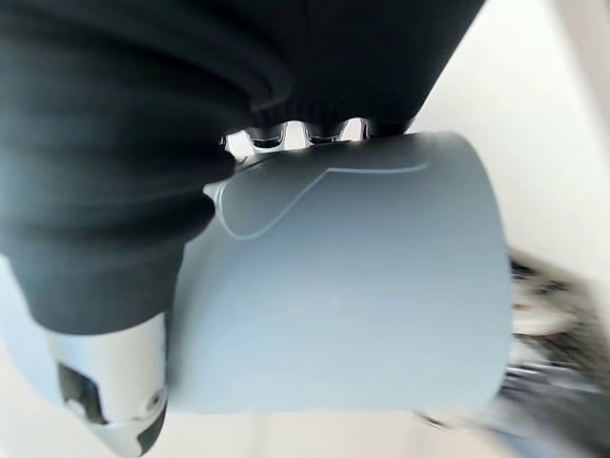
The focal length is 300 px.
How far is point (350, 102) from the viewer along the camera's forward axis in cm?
8.5

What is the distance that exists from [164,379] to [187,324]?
1.8cm

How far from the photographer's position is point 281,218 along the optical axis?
0.095 m

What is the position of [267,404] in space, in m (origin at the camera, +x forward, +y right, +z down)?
(0.100, -0.007, 0.053)

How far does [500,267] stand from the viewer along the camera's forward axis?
0.279 ft

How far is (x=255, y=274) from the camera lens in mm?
93

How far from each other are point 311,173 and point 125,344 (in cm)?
7.2

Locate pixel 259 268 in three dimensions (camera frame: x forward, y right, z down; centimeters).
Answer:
(9.3, -0.9, 0.7)

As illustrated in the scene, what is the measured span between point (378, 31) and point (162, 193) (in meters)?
0.054

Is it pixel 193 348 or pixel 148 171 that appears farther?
pixel 193 348

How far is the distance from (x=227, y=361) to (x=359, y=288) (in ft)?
0.155

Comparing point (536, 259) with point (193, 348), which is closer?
point (193, 348)

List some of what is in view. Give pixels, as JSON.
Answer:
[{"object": "pale blue cup", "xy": [354, 285]}]

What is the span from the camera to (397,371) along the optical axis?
0.302ft

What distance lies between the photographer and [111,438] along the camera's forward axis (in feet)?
0.276

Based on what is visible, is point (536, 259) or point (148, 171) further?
point (536, 259)

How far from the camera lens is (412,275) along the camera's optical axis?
0.088 m

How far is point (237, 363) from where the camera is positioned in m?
0.095
